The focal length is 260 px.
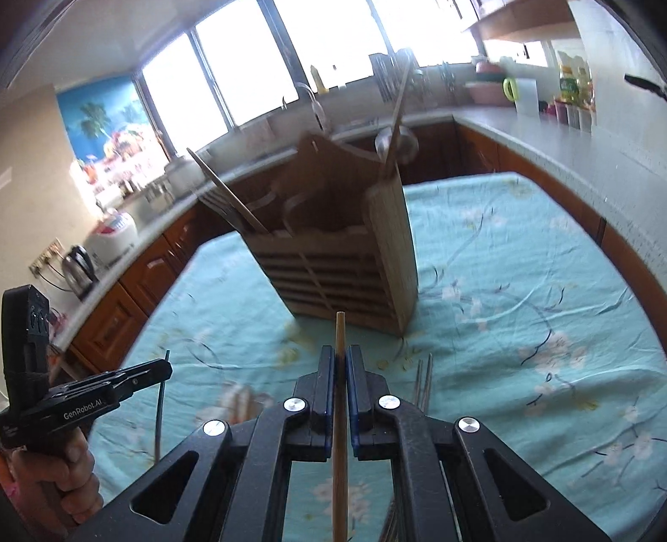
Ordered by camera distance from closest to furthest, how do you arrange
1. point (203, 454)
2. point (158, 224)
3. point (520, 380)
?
point (203, 454) → point (520, 380) → point (158, 224)

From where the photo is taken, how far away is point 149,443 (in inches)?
8.07

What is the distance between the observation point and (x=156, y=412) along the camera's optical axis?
9.53 inches

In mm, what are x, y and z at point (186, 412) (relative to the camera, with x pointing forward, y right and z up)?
(234, -171, -160)

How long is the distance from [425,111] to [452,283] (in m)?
1.216

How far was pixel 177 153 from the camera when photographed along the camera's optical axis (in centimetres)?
189.7

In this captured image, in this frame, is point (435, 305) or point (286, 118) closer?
point (435, 305)

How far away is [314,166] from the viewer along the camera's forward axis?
22.7 centimetres

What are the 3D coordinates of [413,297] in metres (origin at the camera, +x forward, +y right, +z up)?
(0.246, 0.078, -0.026)

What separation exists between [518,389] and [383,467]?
0.385 ft

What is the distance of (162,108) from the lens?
1621 millimetres

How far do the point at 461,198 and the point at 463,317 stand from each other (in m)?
0.257

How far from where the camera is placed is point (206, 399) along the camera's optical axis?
0.243 metres

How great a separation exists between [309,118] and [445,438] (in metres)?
1.761

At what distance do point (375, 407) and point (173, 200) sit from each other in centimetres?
193.2

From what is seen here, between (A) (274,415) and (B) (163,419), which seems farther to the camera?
(B) (163,419)

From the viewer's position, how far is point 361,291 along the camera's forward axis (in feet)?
0.717

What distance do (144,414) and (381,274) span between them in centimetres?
35.4

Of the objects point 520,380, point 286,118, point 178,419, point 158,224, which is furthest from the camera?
point 286,118

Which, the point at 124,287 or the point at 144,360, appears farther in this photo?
the point at 124,287

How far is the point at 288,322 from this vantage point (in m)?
0.301

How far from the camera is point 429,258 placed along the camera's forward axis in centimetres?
30.5

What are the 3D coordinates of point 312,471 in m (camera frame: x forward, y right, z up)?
(0.156, -0.017, -0.153)
